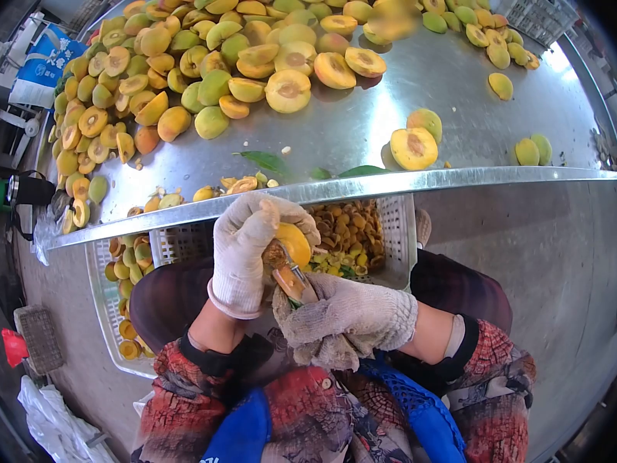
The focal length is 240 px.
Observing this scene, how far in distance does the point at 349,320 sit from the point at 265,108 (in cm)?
32.6

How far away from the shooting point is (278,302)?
19.8cm

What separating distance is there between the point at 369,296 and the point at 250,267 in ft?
0.34

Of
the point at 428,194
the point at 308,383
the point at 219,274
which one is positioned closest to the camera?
the point at 219,274

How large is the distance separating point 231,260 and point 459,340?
23.8 centimetres

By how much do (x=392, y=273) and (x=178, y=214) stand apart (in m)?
0.47

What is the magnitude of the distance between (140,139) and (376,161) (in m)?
0.41

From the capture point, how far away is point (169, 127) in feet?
1.03

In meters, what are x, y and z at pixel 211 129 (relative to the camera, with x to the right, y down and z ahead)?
(-0.149, -0.159, 0.319)

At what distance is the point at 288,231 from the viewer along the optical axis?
7.91 inches

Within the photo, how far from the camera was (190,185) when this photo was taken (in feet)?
1.11

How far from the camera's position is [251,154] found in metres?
0.33

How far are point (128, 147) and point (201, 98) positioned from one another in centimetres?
17.6

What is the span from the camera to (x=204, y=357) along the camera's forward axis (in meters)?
0.21

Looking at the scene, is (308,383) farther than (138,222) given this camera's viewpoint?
No

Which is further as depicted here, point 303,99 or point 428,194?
point 428,194

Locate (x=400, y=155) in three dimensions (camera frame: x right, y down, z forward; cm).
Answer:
(12.2, -9.9, 28.2)

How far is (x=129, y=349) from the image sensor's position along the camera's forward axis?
54.9 centimetres

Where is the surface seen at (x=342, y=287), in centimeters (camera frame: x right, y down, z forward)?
(3.1, 5.0, 20.3)

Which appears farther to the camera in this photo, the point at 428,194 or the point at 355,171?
the point at 428,194

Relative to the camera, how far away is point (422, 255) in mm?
500

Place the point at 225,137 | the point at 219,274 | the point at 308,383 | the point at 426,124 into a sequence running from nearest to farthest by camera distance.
the point at 219,274 → the point at 308,383 → the point at 426,124 → the point at 225,137

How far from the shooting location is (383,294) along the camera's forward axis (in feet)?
0.66
